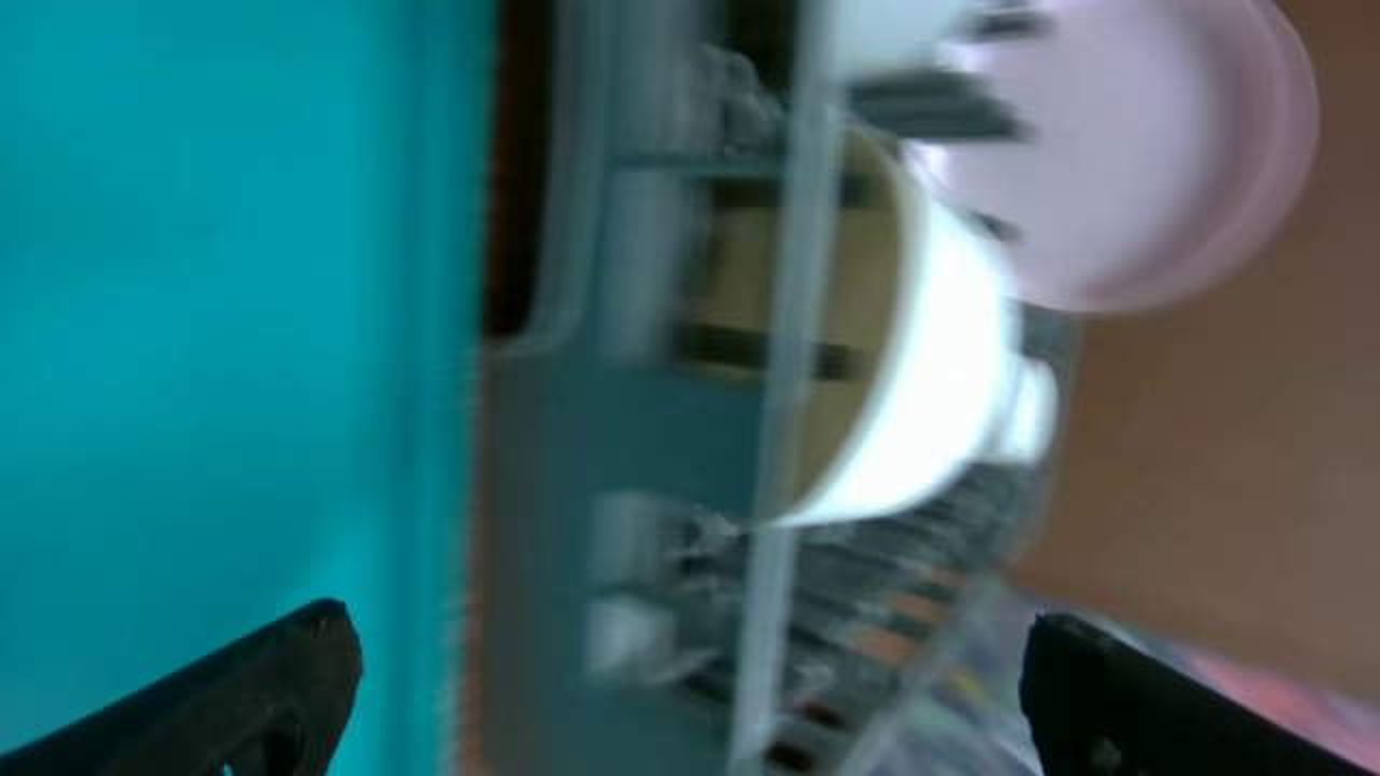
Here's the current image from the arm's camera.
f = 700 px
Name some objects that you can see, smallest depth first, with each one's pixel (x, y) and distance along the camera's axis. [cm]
- teal plastic tray: [240, 240], 15.1 cm
- white bowl: [919, 287], 15.7 cm
- gray dish rack: [645, 613], 20.2 cm
- pink plate: [1171, 141], 38.5 cm

